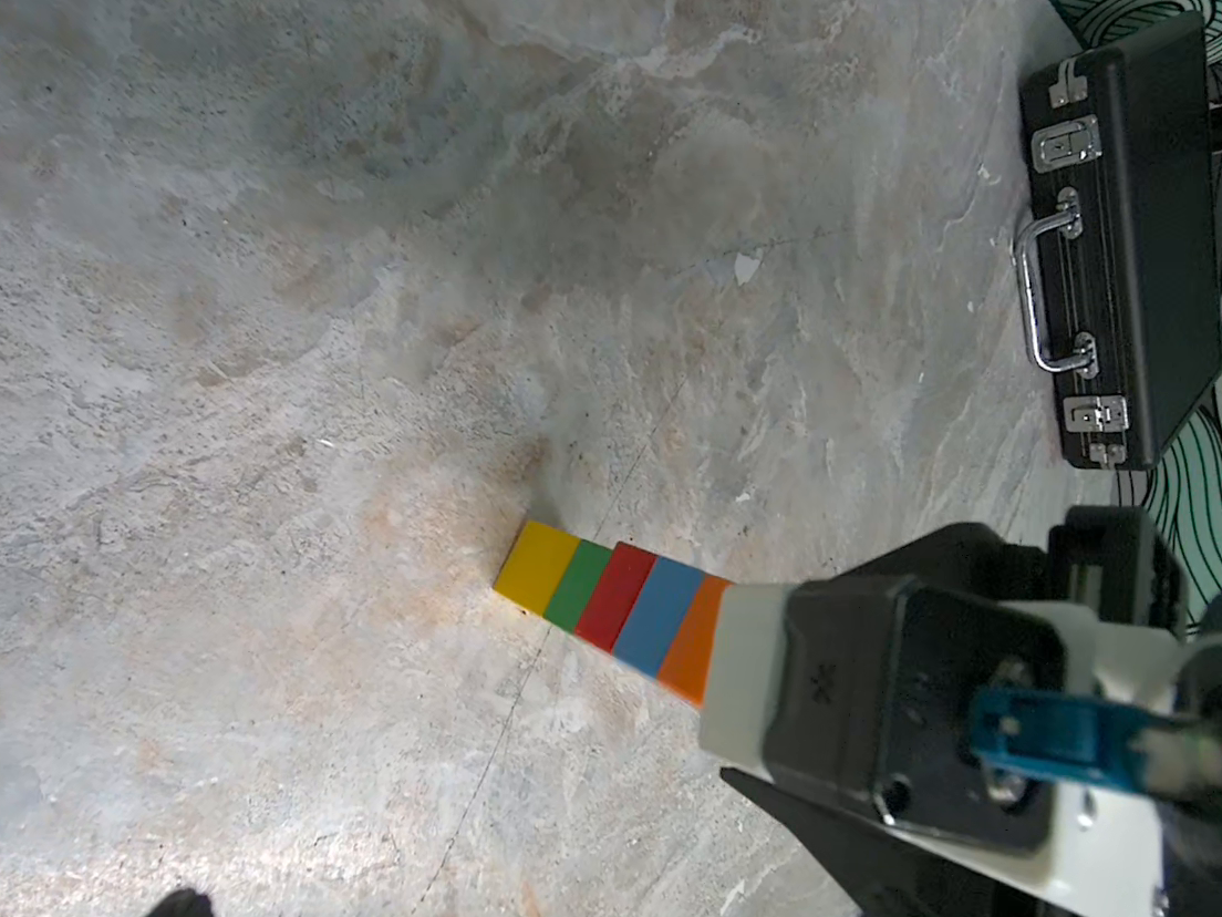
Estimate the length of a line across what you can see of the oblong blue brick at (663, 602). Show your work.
Actual size: about 3.2 cm
Endpoints: (632, 666), (683, 563)
Size in pixels = sqrt((683 - 632)^2 + (666 - 563)^2) = 115 px
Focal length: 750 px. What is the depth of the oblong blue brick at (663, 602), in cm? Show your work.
Depth = focal length * actual size / size in pixels = 750 * 3.2 / 115 = 20.9 cm
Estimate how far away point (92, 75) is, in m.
0.22
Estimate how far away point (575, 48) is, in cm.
32.1
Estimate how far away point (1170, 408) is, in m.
0.61
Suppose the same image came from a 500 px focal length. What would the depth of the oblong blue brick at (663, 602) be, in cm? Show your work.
Depth = focal length * actual size / size in pixels = 500 * 3.2 / 115 = 13.9 cm
